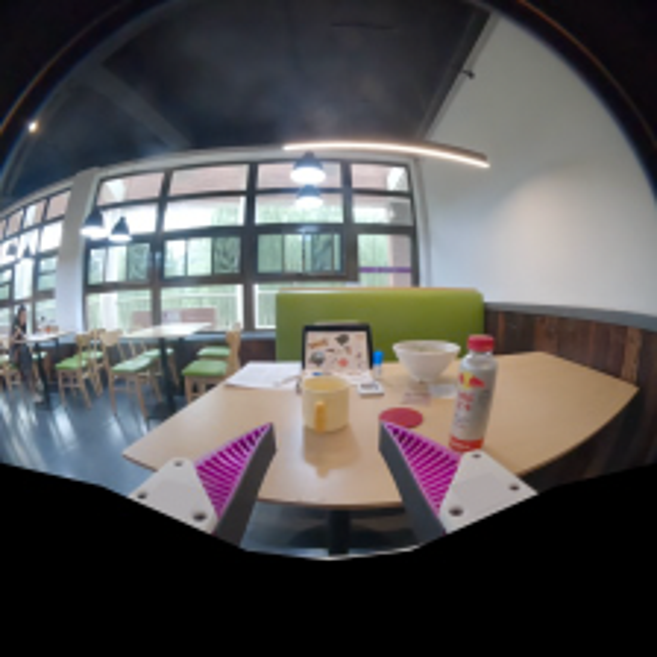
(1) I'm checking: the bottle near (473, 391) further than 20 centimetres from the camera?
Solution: yep
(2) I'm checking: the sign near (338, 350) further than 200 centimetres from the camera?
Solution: nope
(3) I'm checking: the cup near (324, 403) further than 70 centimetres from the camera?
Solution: nope
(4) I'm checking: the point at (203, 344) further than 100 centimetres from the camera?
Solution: yep
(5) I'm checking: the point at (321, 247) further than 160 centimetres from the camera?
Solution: yep
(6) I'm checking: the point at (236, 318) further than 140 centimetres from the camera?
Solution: yep
